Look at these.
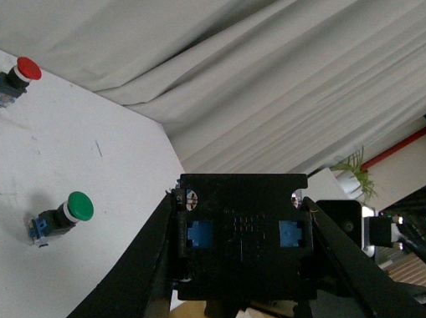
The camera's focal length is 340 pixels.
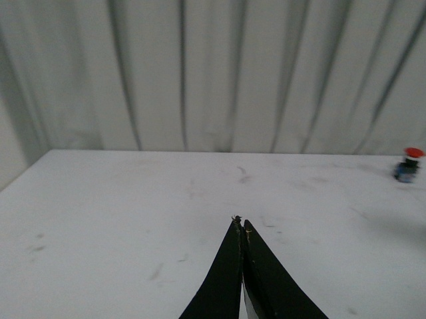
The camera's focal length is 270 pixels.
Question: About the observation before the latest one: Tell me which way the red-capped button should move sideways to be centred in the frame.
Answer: right

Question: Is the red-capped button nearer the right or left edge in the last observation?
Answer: right

